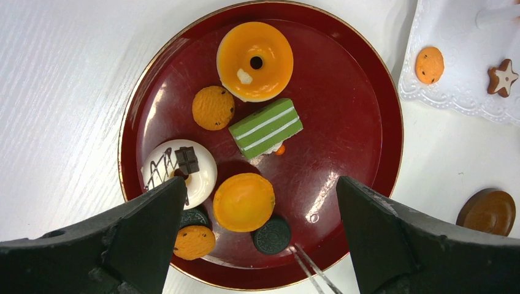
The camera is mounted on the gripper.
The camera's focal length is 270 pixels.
### Ranking the objects by how close they appear to the image's bottom edge, closest first, does the orange sweet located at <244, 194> rank above the green striped cake?
1. no
2. yes
2

### Would panning the wrist camera slightly left bring the brown coaster located at <488, 211> nearer the image centre?
1. yes
2. no
2

